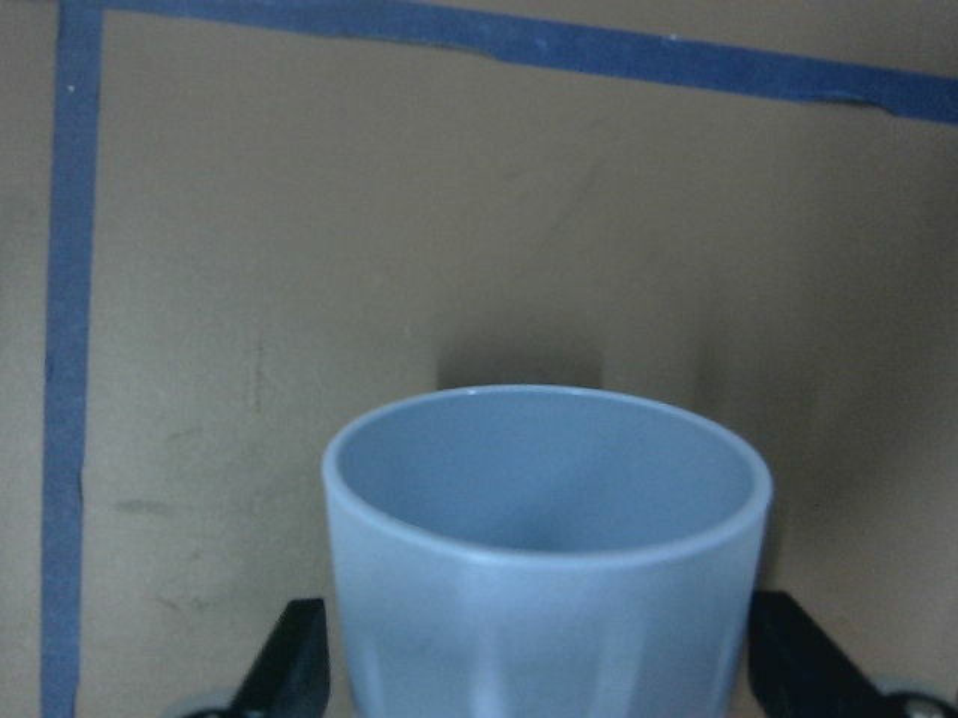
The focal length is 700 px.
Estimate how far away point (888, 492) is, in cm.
17.4
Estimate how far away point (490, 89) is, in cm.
15.8
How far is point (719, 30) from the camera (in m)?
0.16
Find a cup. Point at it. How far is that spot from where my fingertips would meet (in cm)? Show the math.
Where the fingertips would meet: at (533, 611), depth ≈ 16.0 cm
Cup: at (500, 527), depth ≈ 16.6 cm
Forward = object depth − fingertip depth = 16.6 − 16.0 = 0.6 cm
Right of the fingertips ≈ -0.7 cm
Down from the fingertips ≈ -1.8 cm
Distance = √(forward² + right² + down²) = √(0.6² + (-0.7)² + (-1.8)²) = 2.0 cm
